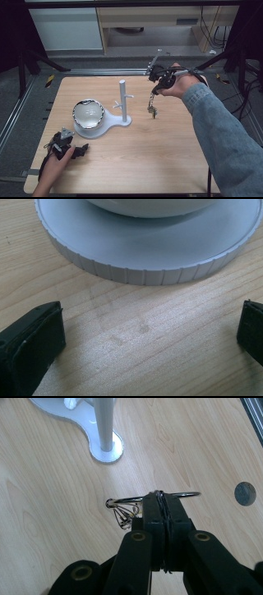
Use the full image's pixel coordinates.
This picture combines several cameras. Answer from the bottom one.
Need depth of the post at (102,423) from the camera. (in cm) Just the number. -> 21.1
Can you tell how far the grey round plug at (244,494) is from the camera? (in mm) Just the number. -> 342
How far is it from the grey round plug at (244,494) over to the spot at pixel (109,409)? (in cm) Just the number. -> 30.6
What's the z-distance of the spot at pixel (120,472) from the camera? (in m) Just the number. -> 0.319
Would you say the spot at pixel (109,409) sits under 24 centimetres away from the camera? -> yes
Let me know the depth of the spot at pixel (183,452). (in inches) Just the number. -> 13.1
